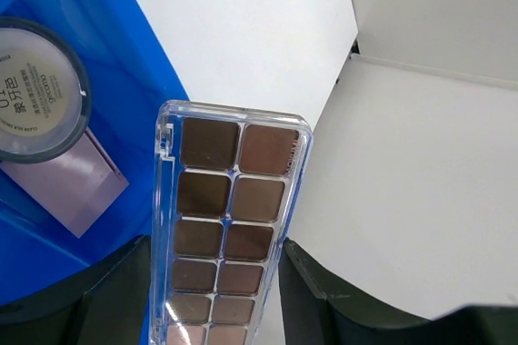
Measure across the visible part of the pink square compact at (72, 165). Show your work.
True size ≈ 5.0 cm
Edges: (38, 203), (97, 139)
Apparent size = √((97 − 38)² + (203 − 139)²) = 87 px
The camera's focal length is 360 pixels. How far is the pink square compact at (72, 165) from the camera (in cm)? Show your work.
Depth = focal length × true size / apparent size = 360 × 5.0 / 87 = 20.7 cm
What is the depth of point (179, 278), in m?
0.14
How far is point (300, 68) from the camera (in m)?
0.42
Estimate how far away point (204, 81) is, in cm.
29.6
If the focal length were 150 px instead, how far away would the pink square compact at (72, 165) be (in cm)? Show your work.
Depth = focal length × true size / apparent size = 150 × 5.0 / 87 = 8.6 cm
